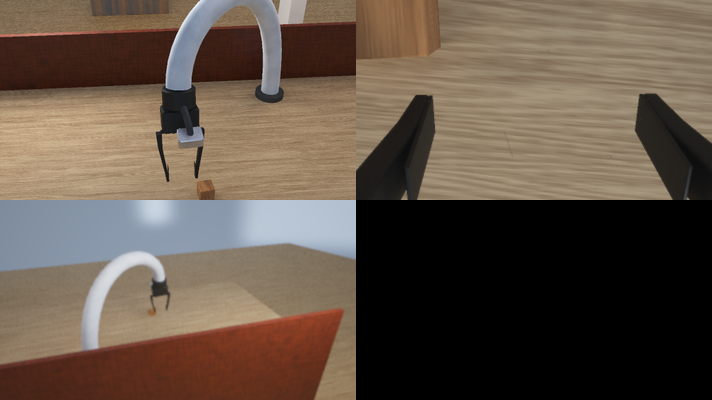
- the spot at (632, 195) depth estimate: 18cm.
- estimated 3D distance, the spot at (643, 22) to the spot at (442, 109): 8cm.
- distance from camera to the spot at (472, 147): 17cm.
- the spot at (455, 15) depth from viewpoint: 16cm.
